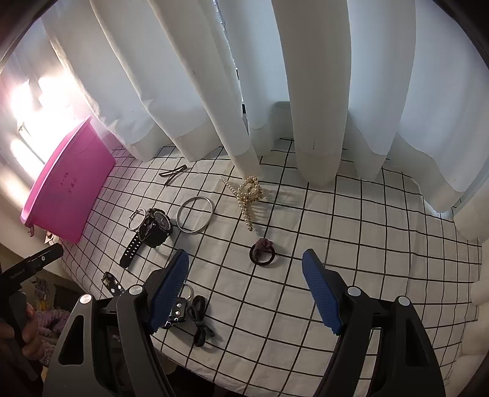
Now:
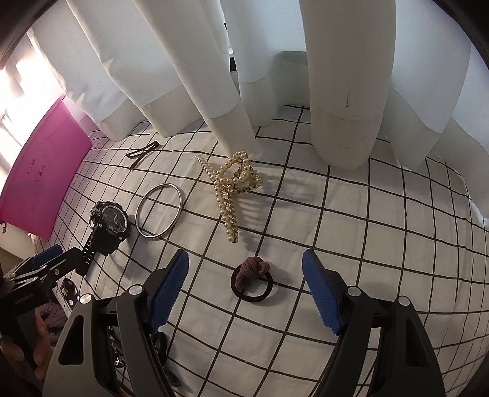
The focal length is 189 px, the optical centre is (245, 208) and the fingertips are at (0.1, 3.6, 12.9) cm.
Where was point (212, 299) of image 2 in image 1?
[237, 267]
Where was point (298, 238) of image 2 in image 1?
[289, 227]
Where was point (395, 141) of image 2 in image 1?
[357, 162]
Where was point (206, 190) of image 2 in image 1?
[229, 200]
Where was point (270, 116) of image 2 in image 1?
[269, 148]
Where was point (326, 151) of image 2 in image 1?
[305, 173]
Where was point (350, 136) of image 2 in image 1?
[318, 165]
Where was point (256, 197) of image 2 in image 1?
[261, 204]
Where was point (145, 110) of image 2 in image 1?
[176, 140]
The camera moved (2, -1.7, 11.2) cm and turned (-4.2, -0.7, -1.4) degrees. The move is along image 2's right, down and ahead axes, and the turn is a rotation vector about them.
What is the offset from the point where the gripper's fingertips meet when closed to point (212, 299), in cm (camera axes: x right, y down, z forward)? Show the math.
In image 1: (237, 267)
Lens distortion: too large to triangulate
Depth ≈ 15.5 cm
Right of the camera ≈ -3.0 cm
Down from the camera ≈ 8.3 cm
From the fingertips = (right, down, depth) - fingertips = (-3.0, 8.3, 15.5) - (0.1, 3.6, 12.9) = (-3.1, 4.7, 2.6) cm
Would the fingertips close on that exact spot? no
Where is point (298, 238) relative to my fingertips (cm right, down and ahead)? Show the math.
In image 1: (289, 227)
Lens distortion: small
Corrected for the turn = (289, 227) rotated by (4.2, 0.7, 1.4) degrees = (291, 214)
Parallax in y = 214 - 238 = -24 px
Pixels from centre = 214 - 208 = 6 px
Depth = (focal length * move down - pixels from centre * move ahead) / parallax = (189 * (-1.7) - 6 * 11.2) / (-24) = (-321.3 - 67.2) / (-24) = -388.5 / (-24) = 16.2 cm
Right of the camera ≈ 4.7 cm
Down from the camera ≈ 2.7 cm
From the fingertips = (right, down, depth) - fingertips = (4.7, 2.7, 16.2) - (0.1, 3.6, 12.9) = (4.6, -0.9, 3.3) cm
Would the fingertips close on that exact spot? no
